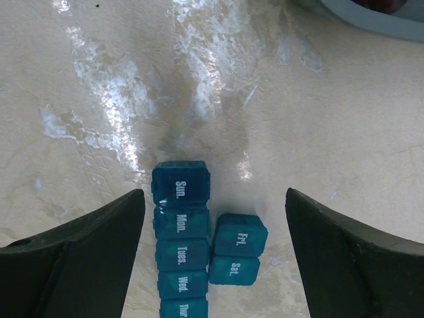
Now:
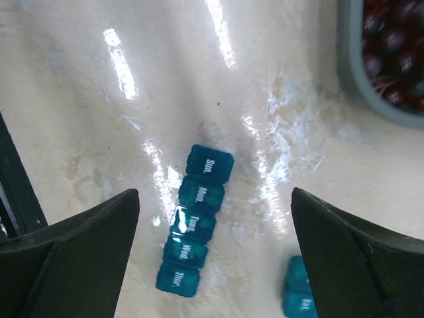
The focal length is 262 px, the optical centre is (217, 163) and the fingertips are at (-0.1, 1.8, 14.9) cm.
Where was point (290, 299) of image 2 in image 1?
[217, 264]
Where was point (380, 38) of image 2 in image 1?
out of view
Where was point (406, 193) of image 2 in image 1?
[358, 131]
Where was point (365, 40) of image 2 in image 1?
out of view
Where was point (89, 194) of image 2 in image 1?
out of view
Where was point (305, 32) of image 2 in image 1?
out of view
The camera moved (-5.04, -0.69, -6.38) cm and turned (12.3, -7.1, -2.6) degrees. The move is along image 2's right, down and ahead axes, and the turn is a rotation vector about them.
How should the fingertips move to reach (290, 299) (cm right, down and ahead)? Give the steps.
In image 1: (217, 264)
Lens distortion: small
Without the rotation = (217, 264) rotated by (-12.3, 7.1, 2.6) degrees = (245, 337)
Parallax in x = 245 − 290 = -45 px
Pixels from centre = 245 − 217 = 28 px
Depth = (focal length × move right − pixels from centre × move ahead) / parallax = (262 × (-5.04) − 28 × (-6.38)) / (-45) = (-1320.48 − (-178.64)) / (-45) = -1141.84 / (-45) = 25.4 cm
Right of the camera ≈ 7.2 cm
Down from the camera ≈ 13.4 cm
Offset = (right, down, depth) − fingertips = (7.2, 13.4, 25.4) − (-0.1, 1.8, 14.9) = (7.3, 11.6, 10.5) cm
If I closed now, would that point be between the fingertips? no
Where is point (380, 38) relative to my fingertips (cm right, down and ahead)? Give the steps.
In image 1: out of view, so can't triangulate
Depth ≈ 19.8 cm
Right of the camera ≈ 12.6 cm
Down from the camera ≈ -9.6 cm
Offset = (right, down, depth) − fingertips = (12.6, -9.6, 19.8) − (-0.1, 1.8, 14.9) = (12.7, -11.4, 4.9) cm
If I closed now, would that point be between the fingertips? no
